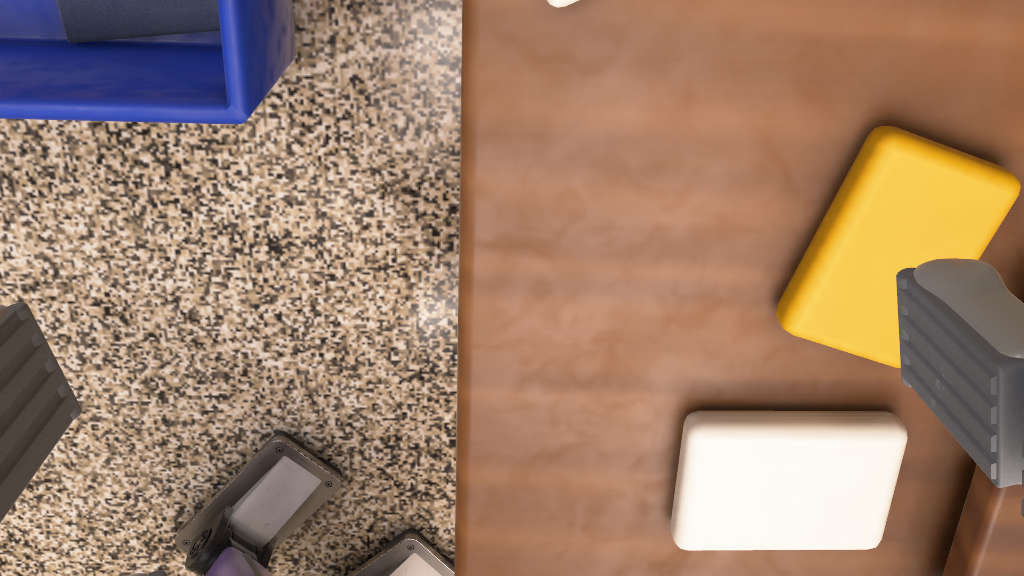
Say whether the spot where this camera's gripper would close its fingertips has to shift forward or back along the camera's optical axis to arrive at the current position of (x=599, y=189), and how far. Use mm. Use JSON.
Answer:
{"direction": "forward", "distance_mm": 376}

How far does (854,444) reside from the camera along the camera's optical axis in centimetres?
57.9

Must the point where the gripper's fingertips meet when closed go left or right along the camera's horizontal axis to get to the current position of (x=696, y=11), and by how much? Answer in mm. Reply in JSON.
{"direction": "right", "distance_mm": 98}

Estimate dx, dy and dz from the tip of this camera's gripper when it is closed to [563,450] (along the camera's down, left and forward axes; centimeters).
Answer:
(8.5, -3.5, 45.3)

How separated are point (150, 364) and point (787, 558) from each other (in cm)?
71.9

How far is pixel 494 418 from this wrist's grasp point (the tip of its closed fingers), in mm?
445

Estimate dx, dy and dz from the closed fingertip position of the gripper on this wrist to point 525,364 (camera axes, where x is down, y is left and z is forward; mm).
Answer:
(27, -10, 424)

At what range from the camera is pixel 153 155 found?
0.940 metres

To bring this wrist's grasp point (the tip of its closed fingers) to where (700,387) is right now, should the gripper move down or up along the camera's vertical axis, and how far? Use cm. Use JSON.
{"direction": "down", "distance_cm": 4.3}

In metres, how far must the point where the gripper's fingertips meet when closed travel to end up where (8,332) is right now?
0.074

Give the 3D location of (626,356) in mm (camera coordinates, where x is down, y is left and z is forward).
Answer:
(42, -71, 577)

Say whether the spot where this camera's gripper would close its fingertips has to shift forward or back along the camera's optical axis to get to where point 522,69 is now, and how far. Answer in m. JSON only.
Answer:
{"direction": "forward", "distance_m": 0.345}

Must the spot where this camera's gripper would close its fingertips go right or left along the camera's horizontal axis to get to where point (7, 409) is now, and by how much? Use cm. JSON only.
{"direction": "left", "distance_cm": 6.9}

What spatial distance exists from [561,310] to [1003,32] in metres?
0.283

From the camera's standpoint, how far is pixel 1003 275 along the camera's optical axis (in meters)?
0.564

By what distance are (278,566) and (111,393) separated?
0.304 metres

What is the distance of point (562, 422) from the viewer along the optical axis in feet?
1.958

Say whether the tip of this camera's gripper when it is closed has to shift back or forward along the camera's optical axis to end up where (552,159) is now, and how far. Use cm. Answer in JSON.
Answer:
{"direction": "forward", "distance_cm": 36.7}

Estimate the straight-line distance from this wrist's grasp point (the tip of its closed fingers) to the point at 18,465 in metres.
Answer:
0.071

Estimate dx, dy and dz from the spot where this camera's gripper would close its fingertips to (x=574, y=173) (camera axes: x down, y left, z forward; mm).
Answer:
(-84, -37, 371)
